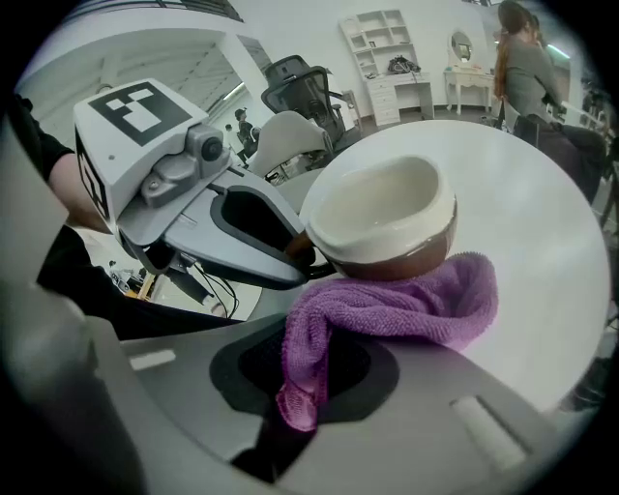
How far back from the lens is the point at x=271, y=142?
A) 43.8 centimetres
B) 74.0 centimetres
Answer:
B
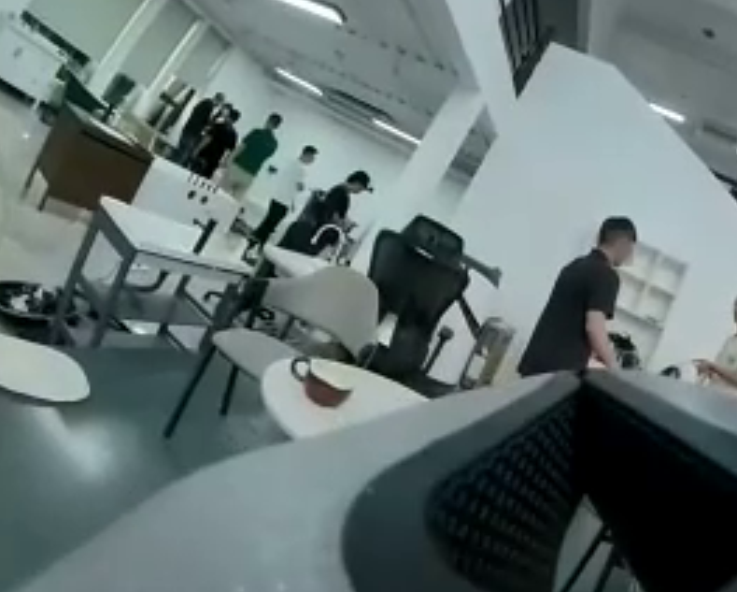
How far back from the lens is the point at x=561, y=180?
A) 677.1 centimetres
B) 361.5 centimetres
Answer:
B
